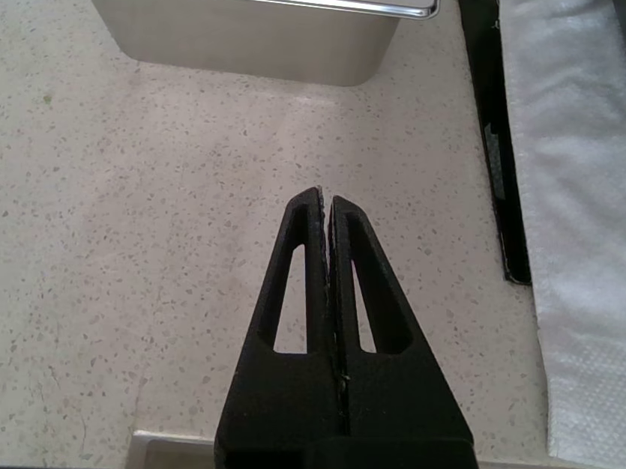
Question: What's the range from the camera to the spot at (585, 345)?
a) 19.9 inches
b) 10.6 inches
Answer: b) 10.6 inches

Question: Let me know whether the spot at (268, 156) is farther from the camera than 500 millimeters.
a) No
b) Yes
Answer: a) No

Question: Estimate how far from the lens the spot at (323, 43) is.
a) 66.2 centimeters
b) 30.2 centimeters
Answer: b) 30.2 centimeters

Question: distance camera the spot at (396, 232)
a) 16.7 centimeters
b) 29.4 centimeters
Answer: b) 29.4 centimeters

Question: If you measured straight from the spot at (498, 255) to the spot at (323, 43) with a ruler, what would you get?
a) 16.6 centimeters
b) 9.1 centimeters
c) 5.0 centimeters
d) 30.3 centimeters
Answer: a) 16.6 centimeters

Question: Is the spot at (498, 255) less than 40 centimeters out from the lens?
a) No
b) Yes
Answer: b) Yes

